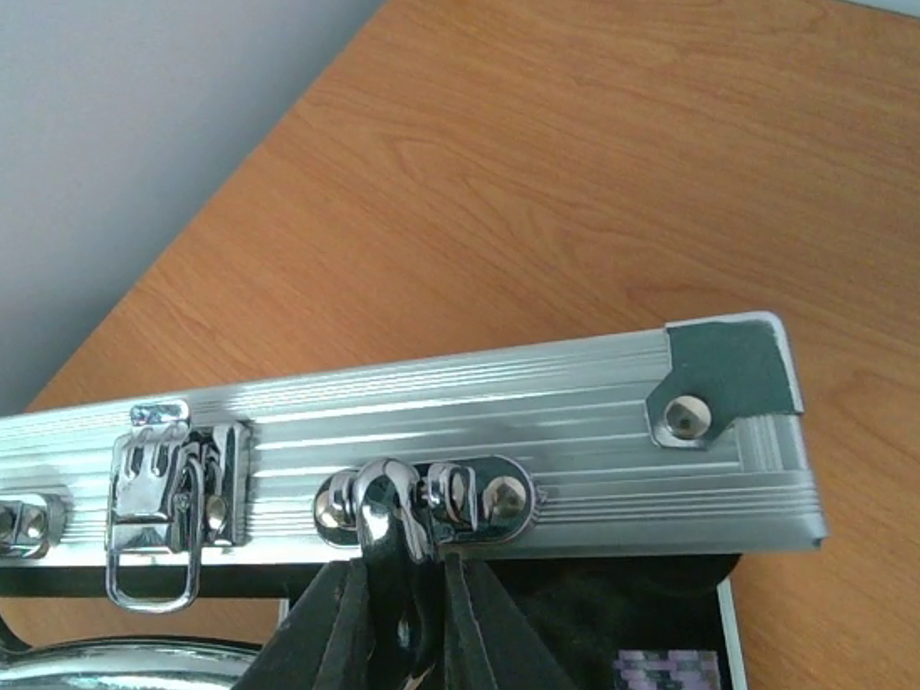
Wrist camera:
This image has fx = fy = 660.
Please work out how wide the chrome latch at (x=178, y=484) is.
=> The physical width of the chrome latch at (x=178, y=484) comes out to 2.3cm.
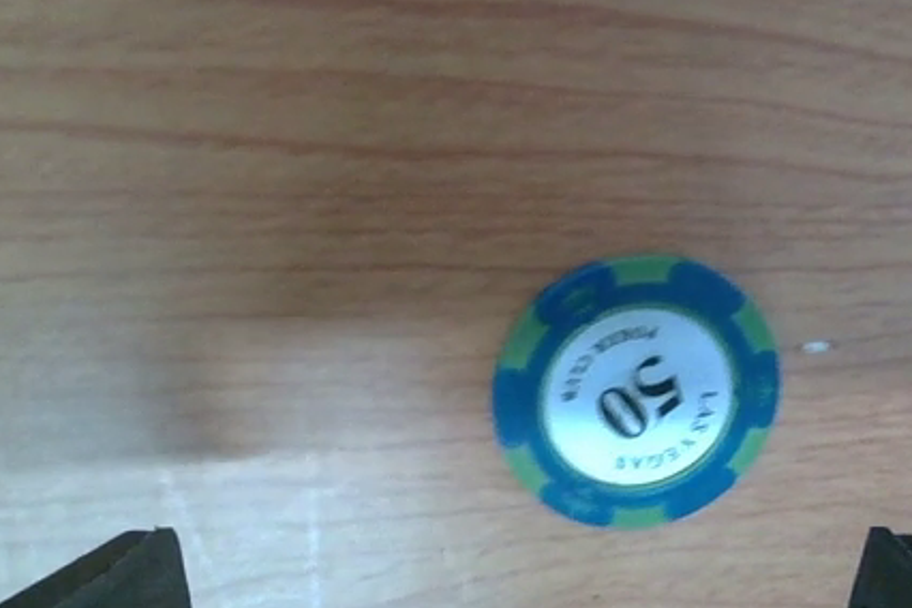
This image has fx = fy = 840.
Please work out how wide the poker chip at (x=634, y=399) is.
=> The physical width of the poker chip at (x=634, y=399) comes out to 4.0cm.
